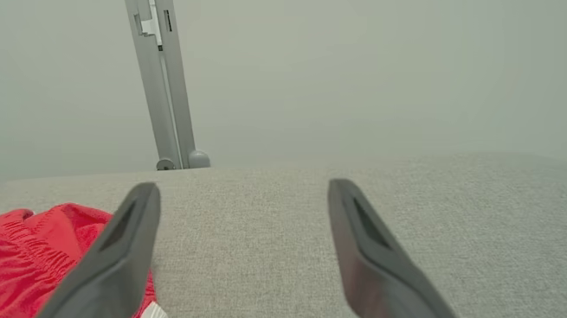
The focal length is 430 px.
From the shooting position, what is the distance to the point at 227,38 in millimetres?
711

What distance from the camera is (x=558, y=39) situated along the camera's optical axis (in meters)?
0.733

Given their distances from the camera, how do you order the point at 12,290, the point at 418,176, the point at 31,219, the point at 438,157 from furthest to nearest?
the point at 438,157, the point at 418,176, the point at 31,219, the point at 12,290

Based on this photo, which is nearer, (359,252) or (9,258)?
(359,252)

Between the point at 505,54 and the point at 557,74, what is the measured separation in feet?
0.324

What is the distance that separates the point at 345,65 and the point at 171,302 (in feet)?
1.822

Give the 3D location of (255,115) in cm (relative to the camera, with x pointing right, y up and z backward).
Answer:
(-5.0, 7.8, -77.3)

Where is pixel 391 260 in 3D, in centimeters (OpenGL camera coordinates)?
(2.1, -2.0, -8.6)

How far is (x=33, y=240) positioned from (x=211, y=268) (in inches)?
4.85

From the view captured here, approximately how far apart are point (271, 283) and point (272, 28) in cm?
51.1

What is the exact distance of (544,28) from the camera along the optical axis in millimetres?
725

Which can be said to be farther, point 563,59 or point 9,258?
point 563,59

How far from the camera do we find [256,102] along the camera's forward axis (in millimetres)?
762

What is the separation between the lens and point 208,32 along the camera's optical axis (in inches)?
27.73

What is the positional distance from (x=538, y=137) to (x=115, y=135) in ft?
2.483

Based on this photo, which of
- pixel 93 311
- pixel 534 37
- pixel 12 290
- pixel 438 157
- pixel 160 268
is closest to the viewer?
pixel 93 311

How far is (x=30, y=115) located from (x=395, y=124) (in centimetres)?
66.3

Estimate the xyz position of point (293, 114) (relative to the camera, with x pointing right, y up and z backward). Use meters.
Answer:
(0.018, 0.079, -0.775)

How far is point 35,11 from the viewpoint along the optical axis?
0.658 meters

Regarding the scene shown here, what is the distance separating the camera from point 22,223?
0.852 feet

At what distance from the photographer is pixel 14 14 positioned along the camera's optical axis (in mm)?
657

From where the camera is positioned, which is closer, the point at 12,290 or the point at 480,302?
the point at 12,290

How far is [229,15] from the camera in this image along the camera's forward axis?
0.694 metres
